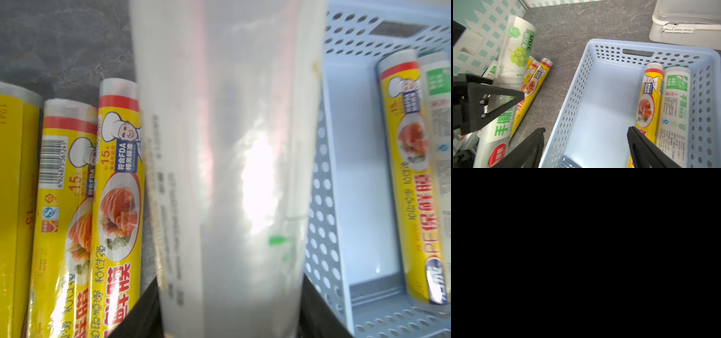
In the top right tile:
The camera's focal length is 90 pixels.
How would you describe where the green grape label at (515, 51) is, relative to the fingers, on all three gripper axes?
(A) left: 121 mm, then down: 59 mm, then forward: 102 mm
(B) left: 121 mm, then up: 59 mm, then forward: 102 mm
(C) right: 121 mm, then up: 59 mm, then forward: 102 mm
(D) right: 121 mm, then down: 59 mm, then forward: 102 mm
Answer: (B) left: 121 mm, then up: 59 mm, then forward: 102 mm
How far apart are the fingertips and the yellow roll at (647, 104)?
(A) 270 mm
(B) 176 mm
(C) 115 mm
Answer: (B) 176 mm
